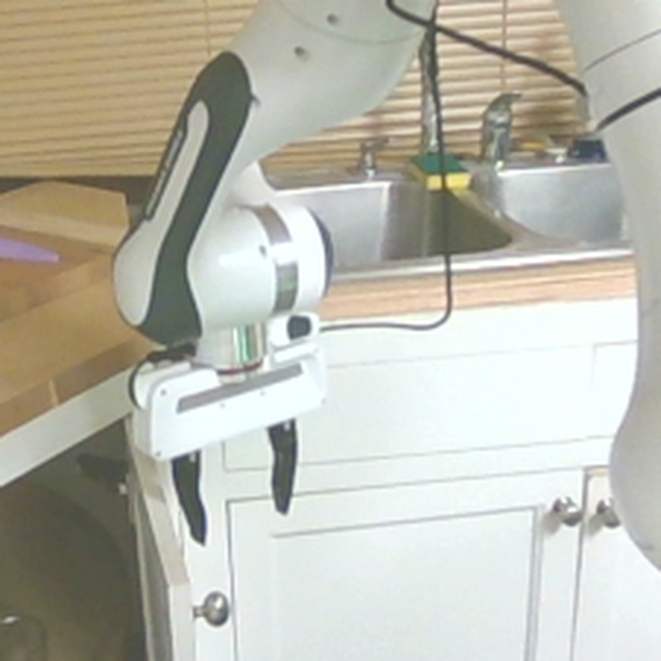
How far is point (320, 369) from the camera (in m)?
1.09
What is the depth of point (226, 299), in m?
0.90
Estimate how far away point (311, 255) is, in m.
0.92
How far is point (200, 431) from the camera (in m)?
1.04
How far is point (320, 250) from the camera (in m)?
0.92
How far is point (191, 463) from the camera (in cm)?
105.1
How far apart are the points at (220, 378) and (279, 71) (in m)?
0.35
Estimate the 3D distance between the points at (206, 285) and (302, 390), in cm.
24.7
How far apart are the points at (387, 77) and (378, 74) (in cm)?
0.9
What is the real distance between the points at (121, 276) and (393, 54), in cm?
27.8
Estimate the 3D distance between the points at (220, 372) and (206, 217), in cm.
23.7
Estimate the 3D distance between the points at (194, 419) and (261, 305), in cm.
16.5
